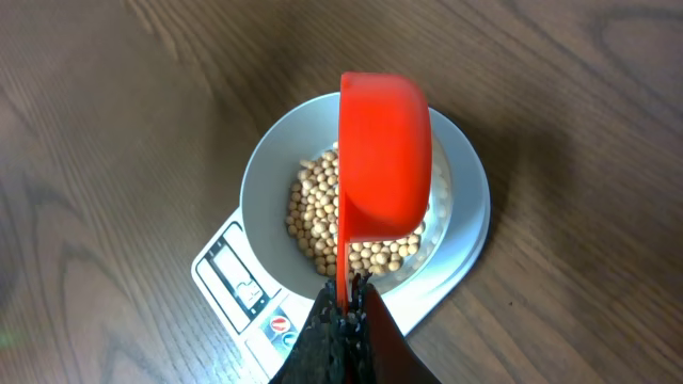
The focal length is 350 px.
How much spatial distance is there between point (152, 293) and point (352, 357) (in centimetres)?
29.9

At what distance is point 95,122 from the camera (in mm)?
383

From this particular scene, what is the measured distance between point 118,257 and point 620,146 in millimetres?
419

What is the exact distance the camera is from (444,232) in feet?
0.544

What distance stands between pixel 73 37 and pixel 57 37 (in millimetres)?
30

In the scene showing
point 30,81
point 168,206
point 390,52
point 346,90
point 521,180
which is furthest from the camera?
point 30,81

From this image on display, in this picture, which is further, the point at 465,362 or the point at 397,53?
the point at 397,53

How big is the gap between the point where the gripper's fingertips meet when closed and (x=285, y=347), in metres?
0.169

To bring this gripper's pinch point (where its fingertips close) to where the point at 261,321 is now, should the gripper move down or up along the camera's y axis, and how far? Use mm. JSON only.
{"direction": "down", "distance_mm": 61}

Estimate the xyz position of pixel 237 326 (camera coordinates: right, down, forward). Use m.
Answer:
(-0.075, 0.103, 0.258)

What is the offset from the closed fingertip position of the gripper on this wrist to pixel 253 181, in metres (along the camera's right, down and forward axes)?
(-0.051, -0.040, 0.116)

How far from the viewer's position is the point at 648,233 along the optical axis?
0.703 ft

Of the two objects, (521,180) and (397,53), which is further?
(397,53)

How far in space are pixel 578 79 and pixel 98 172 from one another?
446mm

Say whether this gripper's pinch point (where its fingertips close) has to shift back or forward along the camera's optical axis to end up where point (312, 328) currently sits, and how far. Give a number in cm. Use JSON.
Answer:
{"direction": "back", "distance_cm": 1.9}

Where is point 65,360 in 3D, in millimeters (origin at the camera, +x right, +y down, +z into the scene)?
(-248, 155, 313)

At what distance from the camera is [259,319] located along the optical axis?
253 mm

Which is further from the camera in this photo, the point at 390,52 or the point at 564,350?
the point at 390,52

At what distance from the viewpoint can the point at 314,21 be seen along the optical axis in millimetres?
333

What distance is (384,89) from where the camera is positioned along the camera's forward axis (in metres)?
0.106

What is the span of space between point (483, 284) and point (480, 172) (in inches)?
3.04

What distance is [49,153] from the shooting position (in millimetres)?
392

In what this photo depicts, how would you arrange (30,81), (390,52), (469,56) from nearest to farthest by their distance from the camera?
(469,56)
(390,52)
(30,81)

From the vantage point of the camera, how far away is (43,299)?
33.9 centimetres

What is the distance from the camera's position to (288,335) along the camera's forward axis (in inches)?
9.54

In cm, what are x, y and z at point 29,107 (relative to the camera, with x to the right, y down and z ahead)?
(-38.1, -10.2, 42.4)

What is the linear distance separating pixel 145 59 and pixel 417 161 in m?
0.399
